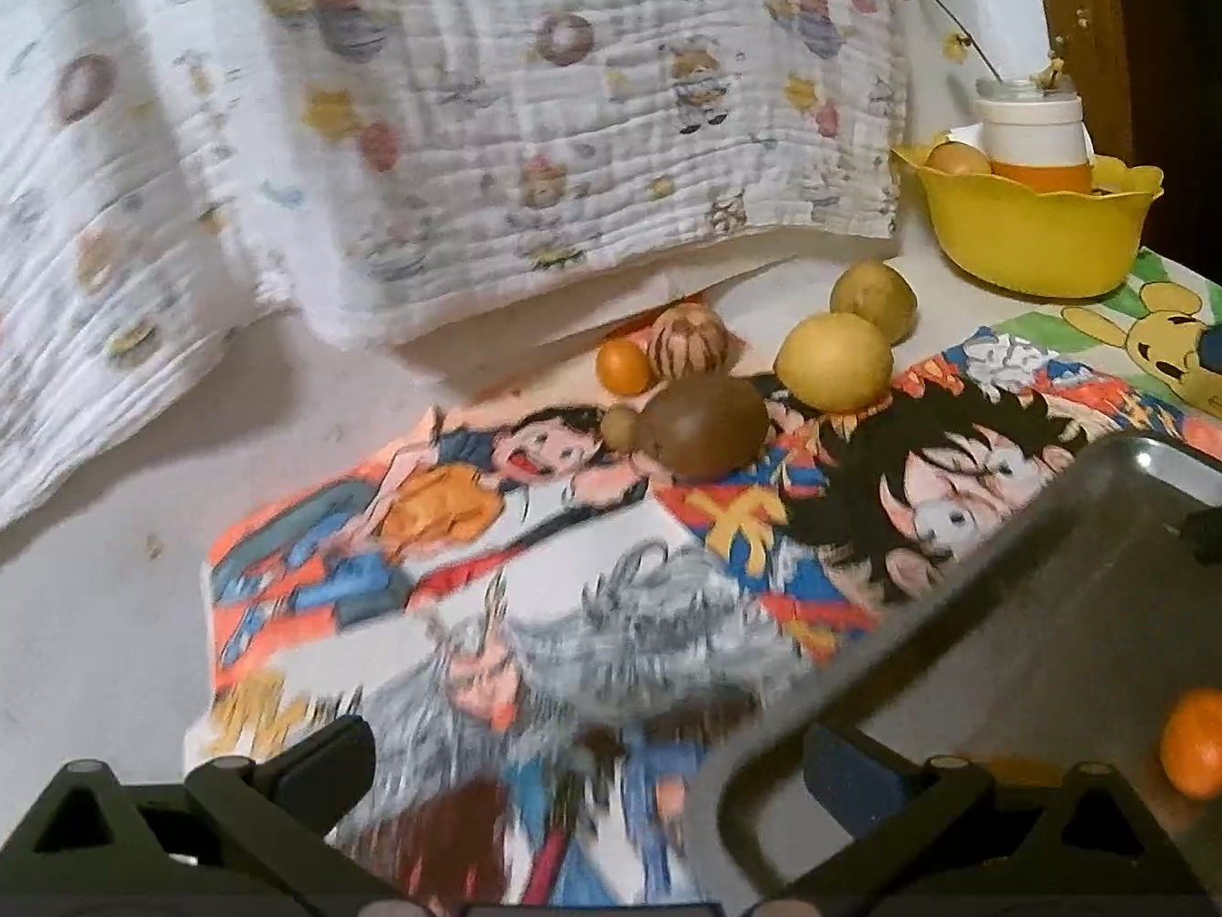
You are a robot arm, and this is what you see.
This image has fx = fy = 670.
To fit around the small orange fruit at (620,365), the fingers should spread 3.4 cm.
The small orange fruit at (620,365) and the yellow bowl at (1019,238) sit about 29.4 cm from each other.
